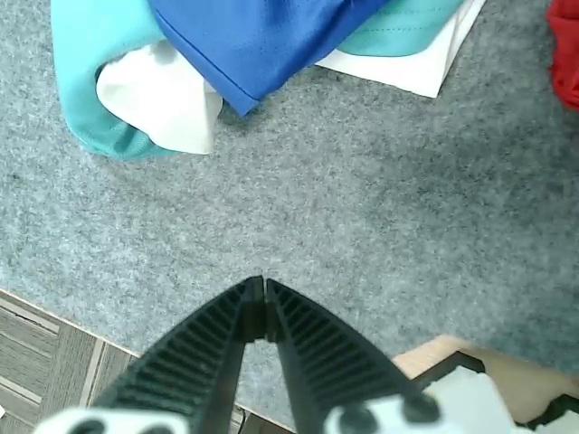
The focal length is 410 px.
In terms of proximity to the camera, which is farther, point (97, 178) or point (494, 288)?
point (97, 178)

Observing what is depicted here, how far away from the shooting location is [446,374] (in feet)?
0.701

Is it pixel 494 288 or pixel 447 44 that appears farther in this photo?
pixel 494 288

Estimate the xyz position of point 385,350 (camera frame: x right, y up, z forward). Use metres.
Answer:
(0.053, -0.071, 0.219)

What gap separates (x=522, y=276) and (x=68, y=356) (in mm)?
1186

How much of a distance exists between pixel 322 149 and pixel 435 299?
9.7 cm

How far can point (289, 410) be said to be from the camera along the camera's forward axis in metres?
0.240

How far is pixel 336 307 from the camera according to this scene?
0.224 m

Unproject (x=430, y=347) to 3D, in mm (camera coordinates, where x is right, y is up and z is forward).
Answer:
(75, -68, 216)

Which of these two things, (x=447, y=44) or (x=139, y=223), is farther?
(x=139, y=223)

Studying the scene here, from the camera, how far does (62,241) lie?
0.843 ft

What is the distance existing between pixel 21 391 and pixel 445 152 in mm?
1352

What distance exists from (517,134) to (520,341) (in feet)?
0.332

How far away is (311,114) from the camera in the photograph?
0.694 ft

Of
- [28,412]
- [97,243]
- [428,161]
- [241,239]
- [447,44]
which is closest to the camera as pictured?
[447,44]

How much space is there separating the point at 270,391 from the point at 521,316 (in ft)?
0.463

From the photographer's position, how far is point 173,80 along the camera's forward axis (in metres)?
0.156

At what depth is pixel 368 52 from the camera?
18.3 centimetres

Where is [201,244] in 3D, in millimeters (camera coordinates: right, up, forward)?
(-50, -15, 237)

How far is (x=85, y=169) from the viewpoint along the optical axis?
247 mm

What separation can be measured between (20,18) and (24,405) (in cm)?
125.2

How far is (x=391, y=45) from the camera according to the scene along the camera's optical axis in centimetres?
17.8

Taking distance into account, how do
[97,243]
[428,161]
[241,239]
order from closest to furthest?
[428,161], [241,239], [97,243]
